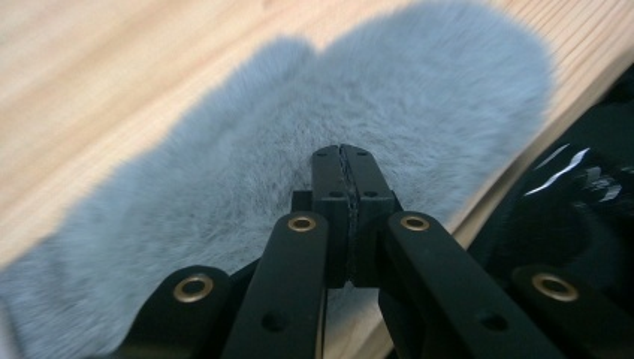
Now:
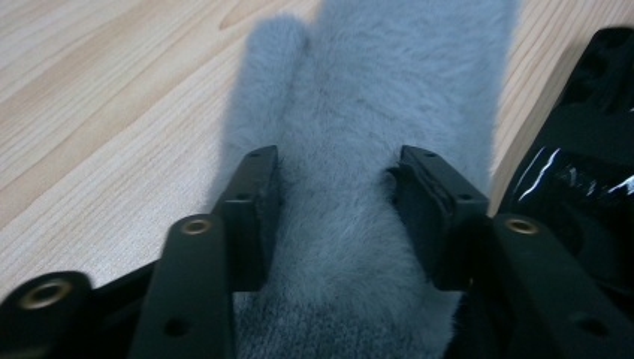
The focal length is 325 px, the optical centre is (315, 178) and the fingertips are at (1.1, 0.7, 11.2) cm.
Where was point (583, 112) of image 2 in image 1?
[622, 114]
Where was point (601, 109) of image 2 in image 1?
out of view
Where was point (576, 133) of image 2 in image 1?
[610, 135]
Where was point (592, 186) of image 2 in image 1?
[615, 189]
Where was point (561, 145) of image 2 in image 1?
[590, 145]
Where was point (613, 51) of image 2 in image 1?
out of view
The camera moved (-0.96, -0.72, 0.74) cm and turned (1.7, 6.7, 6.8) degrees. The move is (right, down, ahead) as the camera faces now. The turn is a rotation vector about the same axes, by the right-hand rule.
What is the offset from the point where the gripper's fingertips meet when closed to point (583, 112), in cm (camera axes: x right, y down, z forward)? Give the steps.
Match in image 1: (622, 114)
Lens distortion: small
Corrected for the turn = (622, 114) rotated by (-1.7, -6.7, -6.8) degrees = (548, 99)
Disparity in x = 548 - 583 = -35 px
Pixels from centre = 548 - 315 = 233 px
Depth = (focal length × move right - pixels from centre × move ahead) / disparity = (325 × (-0.96) - 233 × 0.74) / (-35) = (-312 - 172.42) / (-35) = -484.42 / (-35) = 13.8 cm
Right of the camera = (x - centre x) × depth / focal length = (583 - 315) × 13.8 / 325 = 11.4 cm
Down from the camera = (y - centre y) × depth / focal length = (112 - 178) × 13.8 / 325 = -2.8 cm
Offset = (right, down, depth) - fingertips = (11.4, -2.8, 13.8) - (1.1, 0.7, 11.2) = (10.3, -3.5, 2.6) cm
Between the fingers? no
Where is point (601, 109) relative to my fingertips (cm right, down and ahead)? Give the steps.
Match in image 1: out of view, so can't triangulate
Estimated depth ≈ 13.0 cm
Right of the camera ≈ 11.6 cm
Down from the camera ≈ -2.8 cm
Offset = (right, down, depth) - fingertips = (11.6, -2.8, 13.0) - (1.1, 0.7, 11.2) = (10.5, -3.5, 1.8) cm
Between the fingers? no
